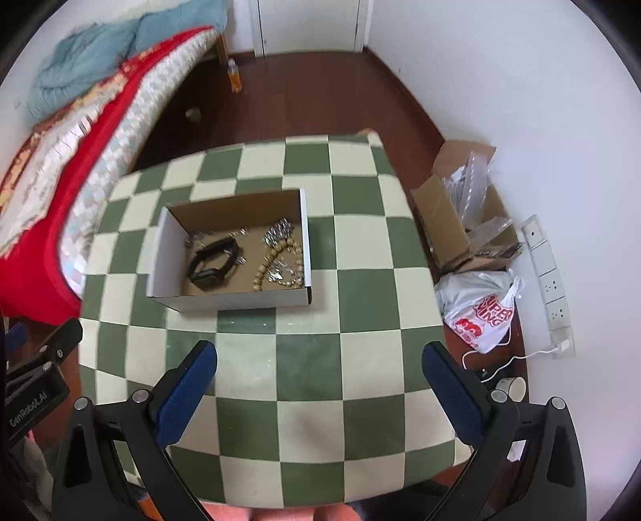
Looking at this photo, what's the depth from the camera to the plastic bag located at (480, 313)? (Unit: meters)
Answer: 0.559
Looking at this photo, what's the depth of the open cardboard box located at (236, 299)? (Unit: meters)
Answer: 0.243
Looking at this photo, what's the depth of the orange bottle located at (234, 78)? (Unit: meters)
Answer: 1.104
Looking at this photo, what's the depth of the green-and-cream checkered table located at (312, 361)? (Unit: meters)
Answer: 0.270
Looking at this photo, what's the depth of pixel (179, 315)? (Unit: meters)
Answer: 0.283
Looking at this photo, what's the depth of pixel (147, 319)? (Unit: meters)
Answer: 0.279
